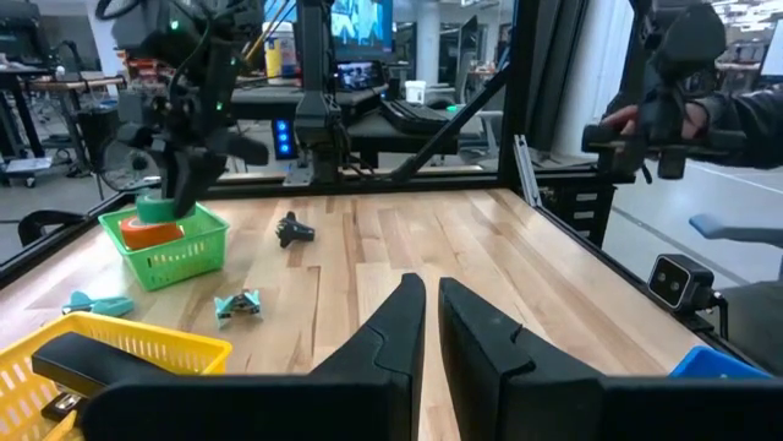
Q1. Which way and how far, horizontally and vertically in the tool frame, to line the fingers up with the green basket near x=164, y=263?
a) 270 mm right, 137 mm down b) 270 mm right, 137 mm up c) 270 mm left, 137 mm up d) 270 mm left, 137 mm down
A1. d)

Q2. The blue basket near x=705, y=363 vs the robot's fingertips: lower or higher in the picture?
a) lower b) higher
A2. a)

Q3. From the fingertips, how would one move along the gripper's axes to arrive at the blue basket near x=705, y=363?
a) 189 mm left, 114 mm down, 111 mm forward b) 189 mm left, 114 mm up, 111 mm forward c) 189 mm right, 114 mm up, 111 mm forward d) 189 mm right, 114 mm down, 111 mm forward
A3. d)

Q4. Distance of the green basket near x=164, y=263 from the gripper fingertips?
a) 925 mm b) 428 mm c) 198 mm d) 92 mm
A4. b)

